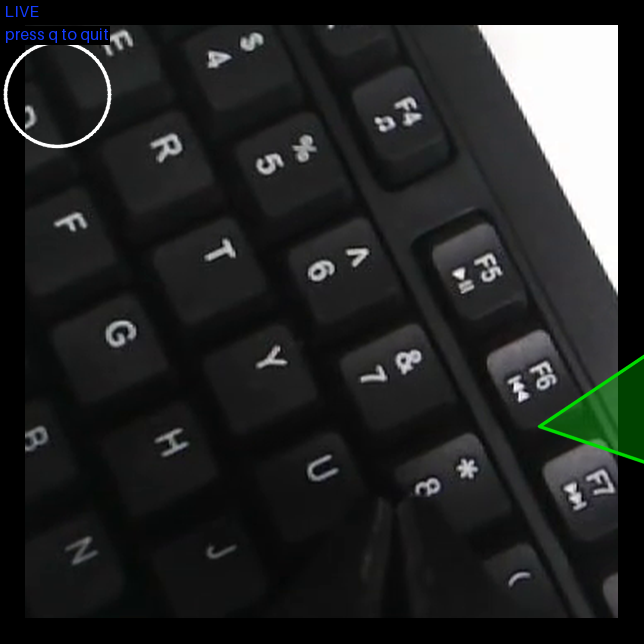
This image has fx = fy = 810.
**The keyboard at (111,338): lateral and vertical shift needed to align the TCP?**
1.7 inches to the left, then 1.3 inches up

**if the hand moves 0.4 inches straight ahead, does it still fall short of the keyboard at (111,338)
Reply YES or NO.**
YES

